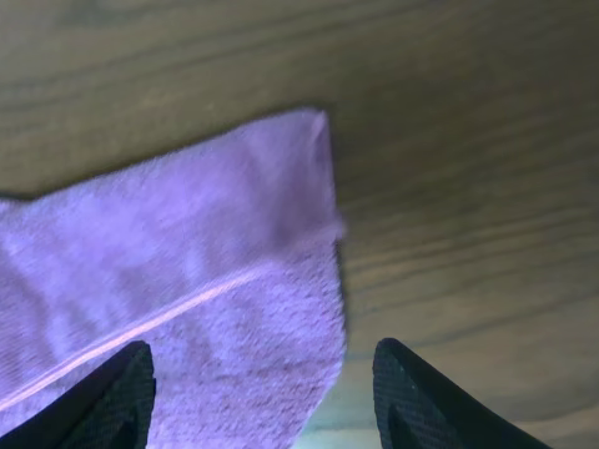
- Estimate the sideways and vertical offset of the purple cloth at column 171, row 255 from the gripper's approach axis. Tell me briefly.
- Move the gripper 1.6 inches left and 0.8 inches down.
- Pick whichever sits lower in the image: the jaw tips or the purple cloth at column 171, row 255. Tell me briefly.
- In the image, the jaw tips appear lower than the purple cloth at column 171, row 255.
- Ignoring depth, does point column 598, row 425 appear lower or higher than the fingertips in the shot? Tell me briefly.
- In the shot, point column 598, row 425 appears lower than the fingertips.
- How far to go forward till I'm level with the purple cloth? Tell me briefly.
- Roughly 3.7 inches.
